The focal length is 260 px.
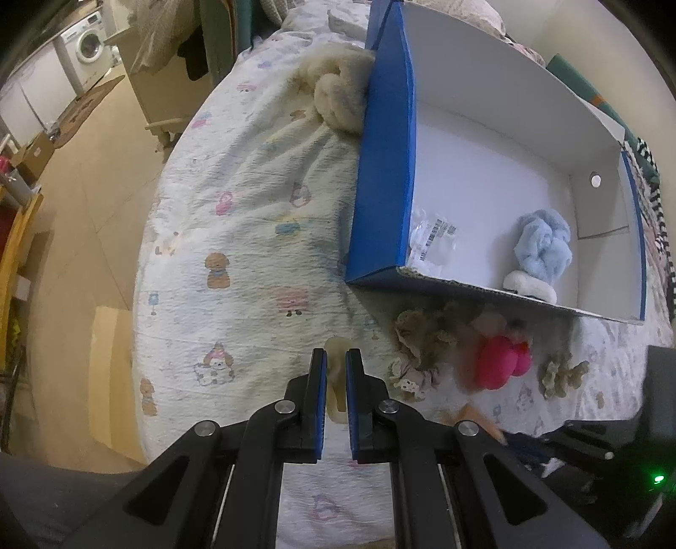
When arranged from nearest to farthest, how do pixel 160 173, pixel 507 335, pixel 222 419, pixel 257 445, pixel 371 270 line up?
pixel 257 445 < pixel 371 270 < pixel 222 419 < pixel 507 335 < pixel 160 173

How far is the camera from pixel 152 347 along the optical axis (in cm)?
15.4

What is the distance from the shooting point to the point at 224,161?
0.21 m

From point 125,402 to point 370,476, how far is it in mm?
610

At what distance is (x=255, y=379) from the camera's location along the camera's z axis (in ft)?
0.56

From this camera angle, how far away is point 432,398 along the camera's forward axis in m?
0.18

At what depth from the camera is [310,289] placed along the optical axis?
0.625ft

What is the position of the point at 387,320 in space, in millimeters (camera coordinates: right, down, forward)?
(40, 25, 196)

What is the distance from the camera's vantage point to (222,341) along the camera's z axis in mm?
172

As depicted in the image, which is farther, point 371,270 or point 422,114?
point 422,114

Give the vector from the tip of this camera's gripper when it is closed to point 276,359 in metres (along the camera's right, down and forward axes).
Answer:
(-0.041, 0.016, 0.044)

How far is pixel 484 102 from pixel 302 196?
0.758 feet

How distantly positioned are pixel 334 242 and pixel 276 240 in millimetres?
46

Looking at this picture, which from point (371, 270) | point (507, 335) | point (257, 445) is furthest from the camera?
point (507, 335)

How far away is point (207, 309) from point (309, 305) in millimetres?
77

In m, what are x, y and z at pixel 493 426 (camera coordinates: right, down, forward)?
(0.135, 0.119, 0.170)

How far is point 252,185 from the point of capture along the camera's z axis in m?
0.21

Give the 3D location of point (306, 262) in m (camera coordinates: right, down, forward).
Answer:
(-0.022, -0.019, 0.197)

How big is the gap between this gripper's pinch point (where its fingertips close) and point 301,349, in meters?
0.05

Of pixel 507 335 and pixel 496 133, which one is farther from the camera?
pixel 496 133

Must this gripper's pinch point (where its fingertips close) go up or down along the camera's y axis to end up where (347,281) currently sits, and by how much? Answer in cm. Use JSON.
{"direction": "up", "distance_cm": 3.9}

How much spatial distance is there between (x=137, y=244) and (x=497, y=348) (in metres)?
0.96

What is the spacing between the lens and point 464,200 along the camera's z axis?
22.4 centimetres

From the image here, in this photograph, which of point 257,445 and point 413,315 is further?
point 413,315

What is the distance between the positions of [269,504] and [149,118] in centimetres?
109.3

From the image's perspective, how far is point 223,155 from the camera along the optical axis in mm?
213

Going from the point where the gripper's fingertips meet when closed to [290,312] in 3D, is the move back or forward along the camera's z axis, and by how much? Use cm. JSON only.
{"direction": "forward", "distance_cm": 5.4}
